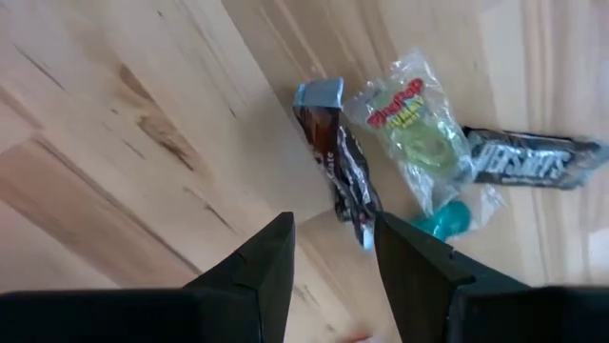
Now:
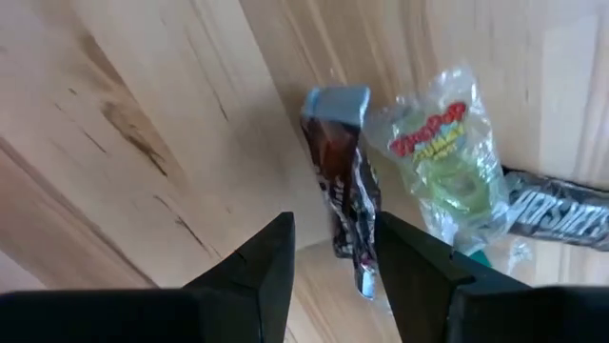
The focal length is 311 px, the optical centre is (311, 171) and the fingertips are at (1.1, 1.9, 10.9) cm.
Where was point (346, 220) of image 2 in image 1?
[342, 186]
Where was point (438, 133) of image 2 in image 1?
[403, 106]
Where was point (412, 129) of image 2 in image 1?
[382, 105]
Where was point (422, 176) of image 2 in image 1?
[396, 142]
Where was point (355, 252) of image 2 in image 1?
[353, 214]
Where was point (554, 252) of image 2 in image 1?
[525, 196]
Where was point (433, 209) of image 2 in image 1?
[410, 168]
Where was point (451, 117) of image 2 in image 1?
[412, 92]
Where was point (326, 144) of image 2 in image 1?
[316, 126]
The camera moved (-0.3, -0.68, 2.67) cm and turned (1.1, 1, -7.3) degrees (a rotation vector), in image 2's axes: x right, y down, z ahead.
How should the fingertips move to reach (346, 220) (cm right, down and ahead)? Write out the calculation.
Match in image 1: (342, 186)
Lens distortion: small
Corrected for the turn = (342, 186) rotated by (-1.1, -1, 7.3) degrees = (334, 195)
Disparity in y = 195 - 220 = -25 px
Pixels from centre = 195 - 171 = 24 px
Depth = (focal length * move down - pixels from centre * move ahead) / disparity = (311 * (-0.68) - 24 * 2.67) / (-25) = (-211.48 - 64.08) / (-25) = -275.56 / (-25) = 11.0 cm
Right of the camera = (x - centre x) * depth / focal length = (346 - 311) * 11.0 / 311 = 1.2 cm
Down from the camera = (y - centre y) * depth / focal length = (220 - 171) * 11.0 / 311 = 1.7 cm
From the fingertips = (right, down, depth) - fingertips = (1.2, 1.7, 11.0) - (1.1, 1.9, 10.9) = (0.1, -0.2, 0.1) cm
Would the fingertips close on that exact spot? yes
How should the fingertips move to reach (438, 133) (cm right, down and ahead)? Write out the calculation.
Match in image 1: (403, 106)
Lens distortion: small
Corrected for the turn = (403, 106) rotated by (-1.1, -1, 7.3) degrees = (404, 124)
Disparity in x = 404 - 438 = -34 px
Pixels from centre = 404 - 311 = 93 px
Depth = (focal length * move right - pixels from centre * move ahead) / disparity = (311 * (-0.3) - 93 * 2.67) / (-34) = (-93.3 - 248.31) / (-34) = -341.61 / (-34) = 10.0 cm
Right of the camera = (x - centre x) * depth / focal length = (438 - 311) * 10.0 / 311 = 4.1 cm
Down from the camera = (y - centre y) * depth / focal length = (133 - 171) * 10.0 / 311 = -1.2 cm
From the fingertips = (right, down, depth) - fingertips = (4.1, -1.2, 10.0) - (1.1, 1.9, 10.9) = (3.0, -3.1, -0.9) cm
Would the fingertips close on that exact spot? no
